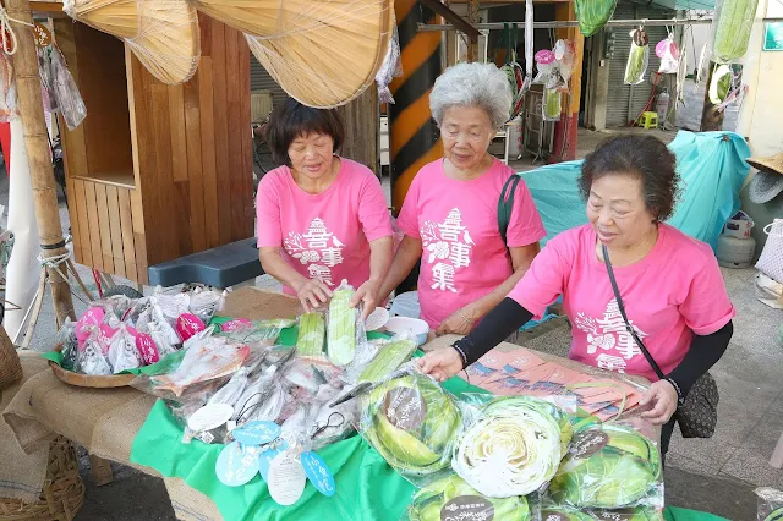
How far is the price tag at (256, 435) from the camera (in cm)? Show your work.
Opposite edges: (231, 432), (281, 432)
Real span ≈ 11.2 cm
Span in pixels = 281 - 231 = 50 px
Focal length ≈ 660 px
Distance = focal length × real span / span in pixels = 660 × 11.2 / 50 = 147.8 cm
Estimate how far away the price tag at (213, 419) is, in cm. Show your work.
Opposite edges: (188, 427), (231, 406)
Real span ≈ 11.6 cm
Span in pixels = √((231 - 188)² + (427 - 406)²) = 48 px
Distance = focal length × real span / span in pixels = 660 × 11.6 / 48 = 159.5 cm
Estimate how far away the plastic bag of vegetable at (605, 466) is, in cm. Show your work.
Opposite edges: (552, 479), (660, 478)
Real span ≈ 20.0 cm
Span in pixels = √((660 - 552)² + (479 - 478)²) = 108 px
Distance = focal length × real span / span in pixels = 660 × 20.0 / 108 = 122.2 cm
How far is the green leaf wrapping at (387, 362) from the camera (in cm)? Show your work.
Opposite edges: (359, 382), (412, 339)
Real span ≈ 18.8 cm
Span in pixels = √((412 - 359)² + (382 - 339)²) = 68 px
Distance = focal length × real span / span in pixels = 660 × 18.8 / 68 = 182.5 cm
